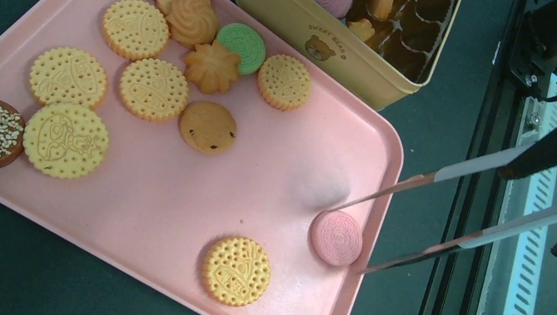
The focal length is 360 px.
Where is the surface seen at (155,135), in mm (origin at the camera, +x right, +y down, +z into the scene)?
(-89, -16, 257)

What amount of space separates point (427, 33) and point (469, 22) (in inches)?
6.25

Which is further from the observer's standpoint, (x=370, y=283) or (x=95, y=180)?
(x=370, y=283)

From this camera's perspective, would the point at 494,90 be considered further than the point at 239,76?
Yes

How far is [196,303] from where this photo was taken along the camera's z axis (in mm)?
240

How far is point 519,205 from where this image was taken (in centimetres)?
40.7

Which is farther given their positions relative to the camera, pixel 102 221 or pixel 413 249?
pixel 413 249

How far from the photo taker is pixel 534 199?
0.421 m

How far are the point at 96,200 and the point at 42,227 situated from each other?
0.115 ft

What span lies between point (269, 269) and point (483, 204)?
0.843ft

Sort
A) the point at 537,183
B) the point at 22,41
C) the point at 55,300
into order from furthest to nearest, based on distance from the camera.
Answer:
the point at 537,183, the point at 22,41, the point at 55,300

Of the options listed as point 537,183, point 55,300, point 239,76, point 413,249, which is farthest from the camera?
point 537,183

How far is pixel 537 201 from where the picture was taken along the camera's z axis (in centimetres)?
42.2

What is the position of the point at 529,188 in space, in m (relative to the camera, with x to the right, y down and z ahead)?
(0.283, 0.035, 0.422)

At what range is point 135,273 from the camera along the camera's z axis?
21.8 cm

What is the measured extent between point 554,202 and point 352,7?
1.108 ft

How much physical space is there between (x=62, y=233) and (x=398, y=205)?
273 mm

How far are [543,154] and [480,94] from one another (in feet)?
1.152

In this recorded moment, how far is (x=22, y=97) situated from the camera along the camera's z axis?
22.4cm

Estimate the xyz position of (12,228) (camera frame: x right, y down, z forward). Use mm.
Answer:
(-161, 43, 208)

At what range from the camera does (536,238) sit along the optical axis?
405 millimetres

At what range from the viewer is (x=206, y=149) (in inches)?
10.42

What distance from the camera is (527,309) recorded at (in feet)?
1.222
